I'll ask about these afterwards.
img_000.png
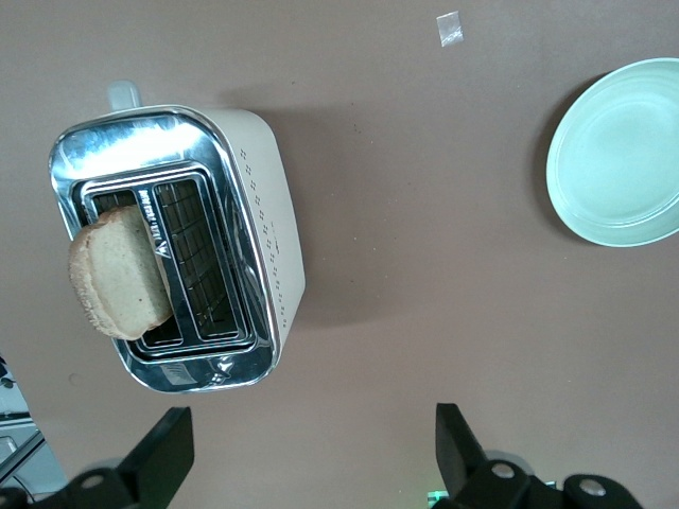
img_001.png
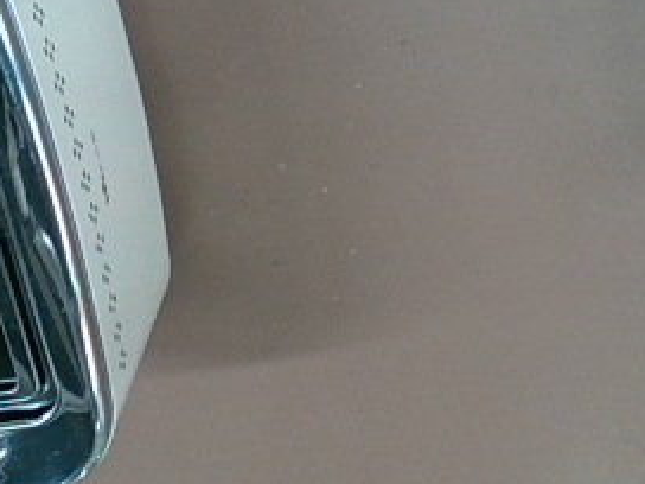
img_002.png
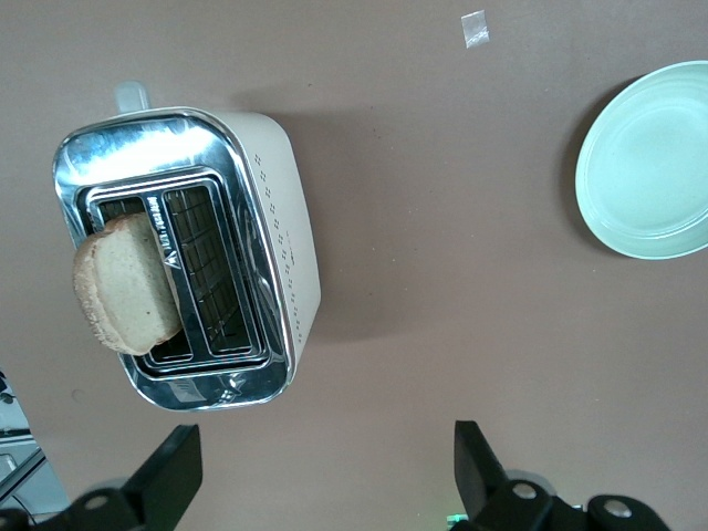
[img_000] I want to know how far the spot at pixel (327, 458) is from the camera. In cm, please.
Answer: 63.7 cm
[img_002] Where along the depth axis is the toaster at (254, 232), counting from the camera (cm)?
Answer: 32.1 cm
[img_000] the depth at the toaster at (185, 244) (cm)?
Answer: 35.6 cm
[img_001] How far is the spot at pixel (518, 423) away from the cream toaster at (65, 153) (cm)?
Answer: 35.1 cm
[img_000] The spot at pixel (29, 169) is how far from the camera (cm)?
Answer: 50.8 cm
